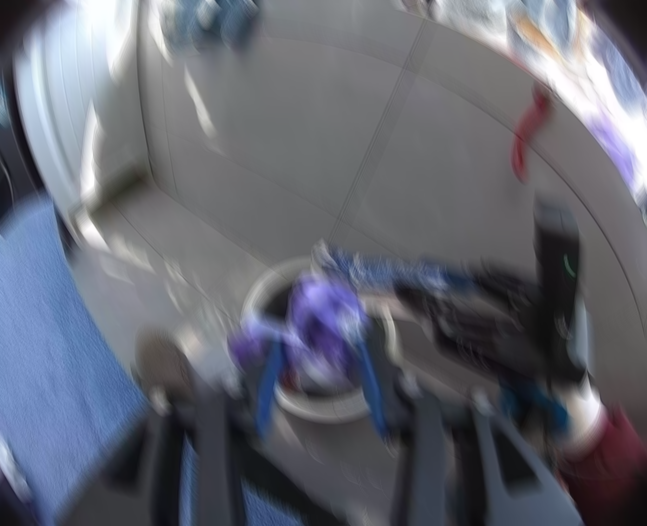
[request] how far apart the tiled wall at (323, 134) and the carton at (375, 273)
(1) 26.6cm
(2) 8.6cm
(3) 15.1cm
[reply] 1
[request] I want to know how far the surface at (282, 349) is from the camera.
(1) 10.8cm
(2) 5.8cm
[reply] 1
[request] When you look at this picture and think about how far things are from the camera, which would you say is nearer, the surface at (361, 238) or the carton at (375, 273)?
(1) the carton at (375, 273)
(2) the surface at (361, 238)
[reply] 1
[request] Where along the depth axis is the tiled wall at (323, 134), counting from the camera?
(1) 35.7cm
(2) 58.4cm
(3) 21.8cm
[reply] 1
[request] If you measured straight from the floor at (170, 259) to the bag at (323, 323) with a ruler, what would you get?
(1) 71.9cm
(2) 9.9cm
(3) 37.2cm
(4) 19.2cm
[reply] 1
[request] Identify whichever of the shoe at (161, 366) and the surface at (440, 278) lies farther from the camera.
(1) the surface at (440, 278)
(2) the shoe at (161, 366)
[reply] 2
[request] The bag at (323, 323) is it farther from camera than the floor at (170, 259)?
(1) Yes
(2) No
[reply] 2
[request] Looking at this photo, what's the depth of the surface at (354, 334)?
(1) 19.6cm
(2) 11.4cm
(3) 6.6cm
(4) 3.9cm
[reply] 2
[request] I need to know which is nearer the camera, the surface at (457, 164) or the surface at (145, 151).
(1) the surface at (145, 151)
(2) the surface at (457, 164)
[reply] 2
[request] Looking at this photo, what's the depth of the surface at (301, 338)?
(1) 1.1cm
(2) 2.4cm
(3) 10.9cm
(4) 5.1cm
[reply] 3
